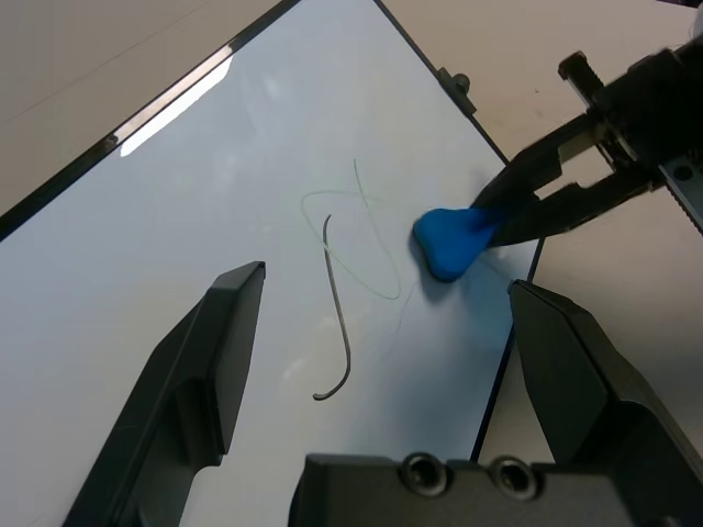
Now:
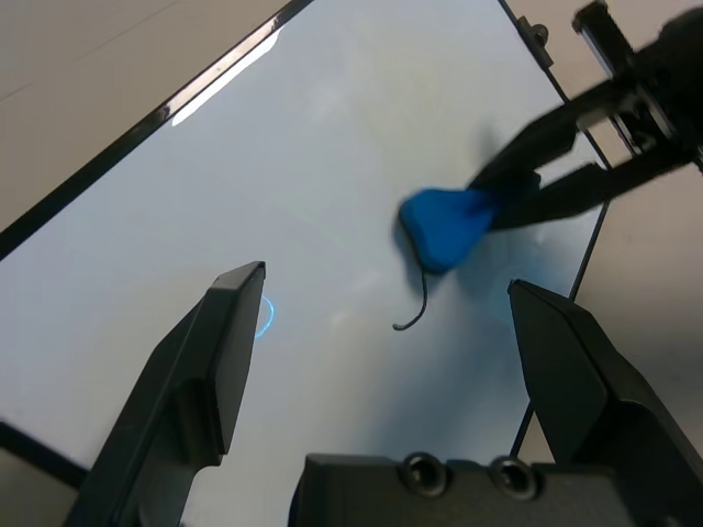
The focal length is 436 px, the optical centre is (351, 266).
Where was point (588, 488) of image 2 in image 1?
on the gripper
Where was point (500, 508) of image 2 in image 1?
on the gripper
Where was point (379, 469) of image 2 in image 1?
on the gripper
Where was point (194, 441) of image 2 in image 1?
on the gripper
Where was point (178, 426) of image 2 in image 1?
on the gripper
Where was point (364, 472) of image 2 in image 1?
on the gripper
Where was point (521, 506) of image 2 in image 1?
on the gripper
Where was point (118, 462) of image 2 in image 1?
on the gripper
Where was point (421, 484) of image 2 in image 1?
on the gripper
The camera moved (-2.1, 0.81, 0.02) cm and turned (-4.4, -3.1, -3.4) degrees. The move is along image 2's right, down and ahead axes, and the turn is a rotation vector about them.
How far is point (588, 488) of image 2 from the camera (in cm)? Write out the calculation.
Same point in image 1: it moves with the camera, so can't triangulate
Depth by eye ≈ 5.9 cm
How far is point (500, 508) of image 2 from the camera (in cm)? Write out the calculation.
Same point in image 1: it moves with the camera, so can't triangulate
Depth by eye ≈ 5.6 cm
